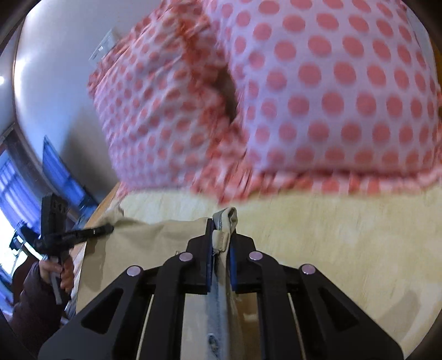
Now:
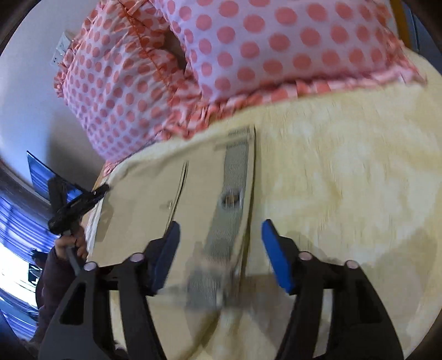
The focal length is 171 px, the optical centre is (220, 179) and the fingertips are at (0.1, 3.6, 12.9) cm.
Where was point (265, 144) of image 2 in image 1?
[309, 246]
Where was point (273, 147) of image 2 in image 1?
[317, 251]
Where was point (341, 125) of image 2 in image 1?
[382, 239]
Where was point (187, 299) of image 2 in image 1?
out of view
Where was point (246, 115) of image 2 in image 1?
[293, 201]
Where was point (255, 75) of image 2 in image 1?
[314, 158]
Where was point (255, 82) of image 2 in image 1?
[311, 165]
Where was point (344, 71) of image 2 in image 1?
[396, 171]
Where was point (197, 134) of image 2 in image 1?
[234, 202]
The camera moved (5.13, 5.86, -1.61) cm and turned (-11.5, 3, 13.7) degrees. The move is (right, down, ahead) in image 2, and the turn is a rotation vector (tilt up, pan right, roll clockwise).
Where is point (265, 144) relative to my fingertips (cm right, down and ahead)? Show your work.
Match in image 1: (309, 246)
Lens distortion: too large to triangulate
Depth ~ 20.0 cm
Right of the camera ~ 5.5 cm
Down from the camera ~ -4.2 cm
Offset = (right, down, depth) - fingertips = (5.5, -4.2, 20.0) - (0.1, 3.6, 12.9) = (5.4, -7.8, 7.1) cm
Between the fingers? no
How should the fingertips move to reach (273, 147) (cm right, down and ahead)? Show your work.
Match in image 1: (317, 251)
Lens distortion: too large to triangulate
Depth ~ 19.1 cm
Right of the camera ~ 6.2 cm
Down from the camera ~ -3.8 cm
Offset = (right, down, depth) - fingertips = (6.2, -3.8, 19.1) - (0.1, 3.6, 12.9) = (6.1, -7.4, 6.2) cm
Between the fingers? no
